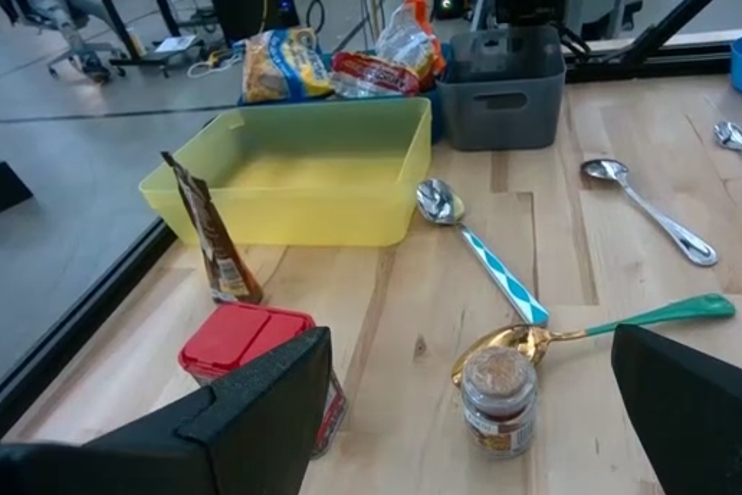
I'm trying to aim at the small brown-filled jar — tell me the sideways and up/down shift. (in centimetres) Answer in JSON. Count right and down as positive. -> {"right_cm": 2.5, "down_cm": 8.3}
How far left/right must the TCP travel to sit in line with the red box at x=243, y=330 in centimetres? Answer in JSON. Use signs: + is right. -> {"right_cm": -11.1}
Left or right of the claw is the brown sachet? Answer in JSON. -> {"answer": "left"}
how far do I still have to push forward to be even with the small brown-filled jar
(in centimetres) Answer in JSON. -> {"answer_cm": 11.3}
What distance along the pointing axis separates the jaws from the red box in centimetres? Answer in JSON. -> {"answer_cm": 12.6}
